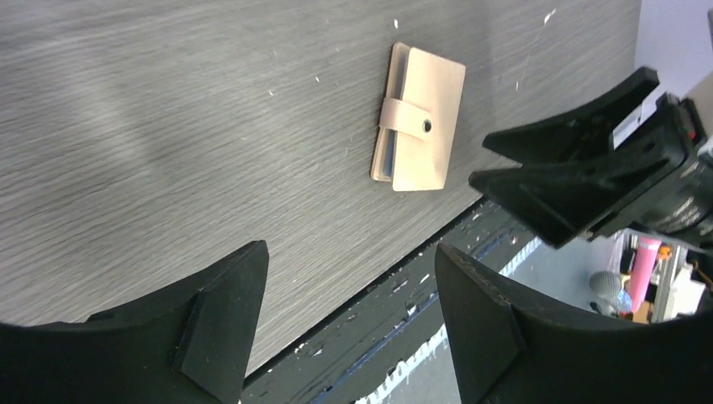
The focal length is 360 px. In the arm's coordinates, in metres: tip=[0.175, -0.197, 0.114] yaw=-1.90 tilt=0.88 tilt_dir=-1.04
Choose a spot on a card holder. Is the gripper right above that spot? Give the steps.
Card holder: at (426, 77)
Going straight down, the gripper lands at: (248, 200)
Error right in the image ≈ 0.135 m
Error up in the image ≈ 0.079 m
Image right, in the arm's axes = (cos(yaw), sin(yaw)) = (cos(-1.90), sin(-1.90)) = (-0.323, -0.946)
Image up, in the arm's axes = (-sin(yaw), cos(yaw)) = (0.946, -0.323)
Move = error right * image right + error up * image up = 0.135 * (-0.323, -0.946) + 0.079 * (0.946, -0.323) = (0.031, -0.153) m
New position = tip + move = (0.175, -0.197) + (0.031, -0.153) = (0.206, -0.350) m
Length of the move = sqrt(0.031^2 + (-0.153)^2) = 0.156 m
Lined up (within 0.02 m)? 0.156 >= 0.02, so no
